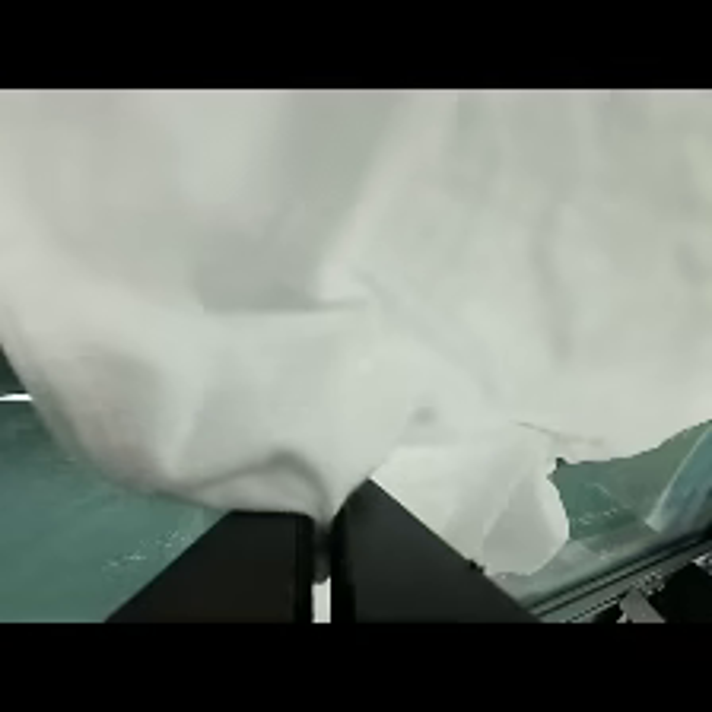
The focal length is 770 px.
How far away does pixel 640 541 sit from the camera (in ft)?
1.784

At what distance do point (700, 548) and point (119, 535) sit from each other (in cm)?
63.5

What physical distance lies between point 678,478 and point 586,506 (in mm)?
131

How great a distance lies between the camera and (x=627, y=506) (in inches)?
18.22

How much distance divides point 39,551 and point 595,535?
369 millimetres

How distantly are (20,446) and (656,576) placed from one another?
56.1 cm

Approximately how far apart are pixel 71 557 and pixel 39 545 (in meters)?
0.011

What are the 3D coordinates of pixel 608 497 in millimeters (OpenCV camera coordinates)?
(154, 72, 425)

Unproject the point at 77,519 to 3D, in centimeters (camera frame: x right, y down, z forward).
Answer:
(-5.6, 3.4, 16.9)

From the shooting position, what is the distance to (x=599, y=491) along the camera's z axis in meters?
0.406

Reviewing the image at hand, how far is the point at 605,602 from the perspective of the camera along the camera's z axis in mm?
544

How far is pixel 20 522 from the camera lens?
0.523 ft

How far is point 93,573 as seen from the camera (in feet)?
0.600

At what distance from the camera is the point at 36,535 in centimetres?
16.4

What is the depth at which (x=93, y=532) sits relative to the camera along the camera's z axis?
174 mm

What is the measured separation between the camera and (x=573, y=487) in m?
0.376

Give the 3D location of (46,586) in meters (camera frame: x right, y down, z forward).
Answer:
(-0.066, 0.050, 0.176)
